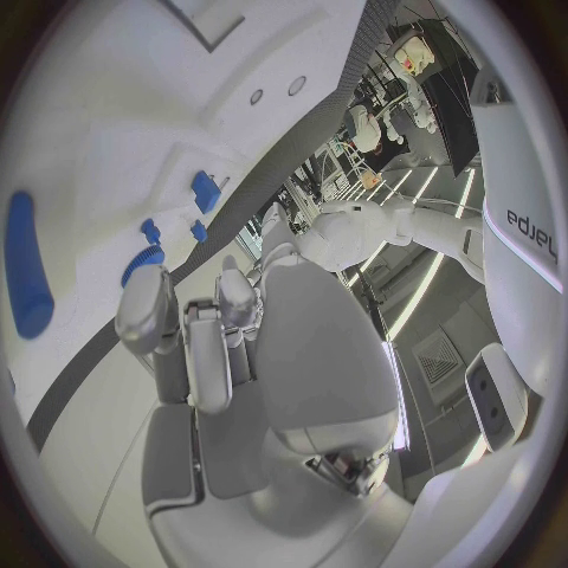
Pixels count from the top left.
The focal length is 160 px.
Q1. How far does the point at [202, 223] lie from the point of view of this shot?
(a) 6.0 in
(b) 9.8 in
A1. b

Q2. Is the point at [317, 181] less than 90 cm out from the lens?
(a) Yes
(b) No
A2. a

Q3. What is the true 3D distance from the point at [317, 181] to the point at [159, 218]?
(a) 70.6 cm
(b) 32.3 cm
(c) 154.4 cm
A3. a

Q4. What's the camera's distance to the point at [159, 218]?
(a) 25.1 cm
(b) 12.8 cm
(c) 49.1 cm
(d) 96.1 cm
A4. b

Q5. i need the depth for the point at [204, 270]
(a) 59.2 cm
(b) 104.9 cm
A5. b

